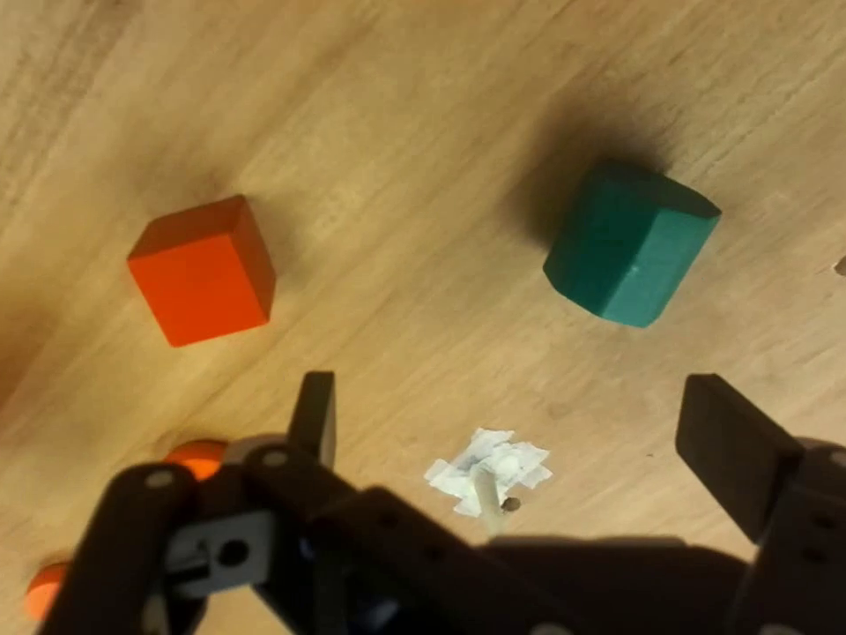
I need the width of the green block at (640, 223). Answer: It's about 3.8 centimetres across.
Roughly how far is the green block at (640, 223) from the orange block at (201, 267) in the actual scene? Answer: approx 12.5 centimetres
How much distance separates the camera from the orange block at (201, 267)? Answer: 18.6 centimetres from the camera.
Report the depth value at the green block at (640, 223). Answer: Depth: 18.0 centimetres.
